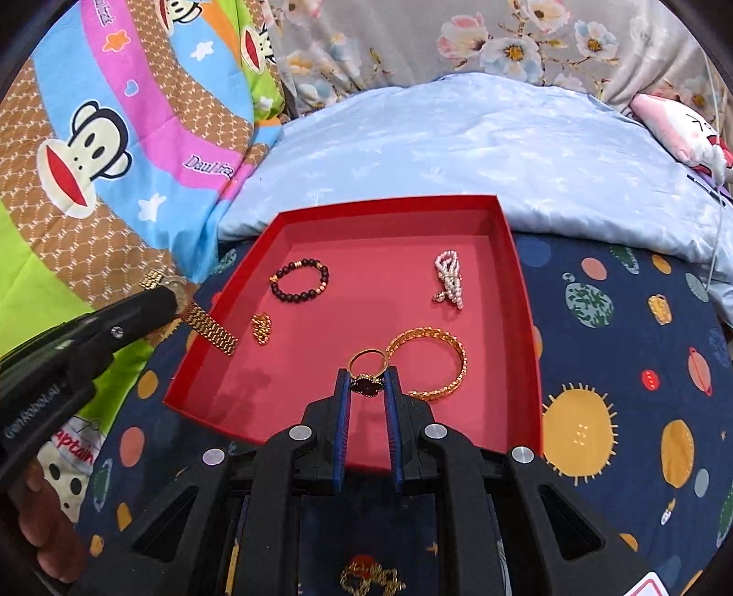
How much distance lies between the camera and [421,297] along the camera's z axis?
23.9 cm

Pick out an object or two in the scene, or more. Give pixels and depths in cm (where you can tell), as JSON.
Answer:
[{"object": "red tray", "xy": [520, 294], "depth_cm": 16.6}, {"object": "ring", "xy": [367, 367]}, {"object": "planet-print bed cover", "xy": [642, 367]}]

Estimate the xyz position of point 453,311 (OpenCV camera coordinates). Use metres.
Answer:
(0.069, 0.003, 0.222)

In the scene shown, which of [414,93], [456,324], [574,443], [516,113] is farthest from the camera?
[414,93]

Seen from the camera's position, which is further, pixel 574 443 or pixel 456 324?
pixel 456 324

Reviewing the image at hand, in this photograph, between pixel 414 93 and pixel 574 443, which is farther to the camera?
pixel 414 93

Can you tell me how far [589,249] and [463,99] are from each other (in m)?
0.662

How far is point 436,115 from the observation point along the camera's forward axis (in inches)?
20.63

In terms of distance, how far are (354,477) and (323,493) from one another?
101 mm

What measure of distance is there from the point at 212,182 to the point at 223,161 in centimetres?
7.1

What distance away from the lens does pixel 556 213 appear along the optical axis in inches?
9.17

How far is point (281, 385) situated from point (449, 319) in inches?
5.63

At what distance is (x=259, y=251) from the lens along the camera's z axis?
0.904 feet

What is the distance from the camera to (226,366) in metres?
0.229

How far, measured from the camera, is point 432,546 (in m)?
0.116

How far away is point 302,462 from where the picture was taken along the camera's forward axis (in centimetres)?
7.0

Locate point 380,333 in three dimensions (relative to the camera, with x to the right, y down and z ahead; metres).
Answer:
(0.010, 0.019, 0.224)

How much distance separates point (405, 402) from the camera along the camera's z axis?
0.096 meters
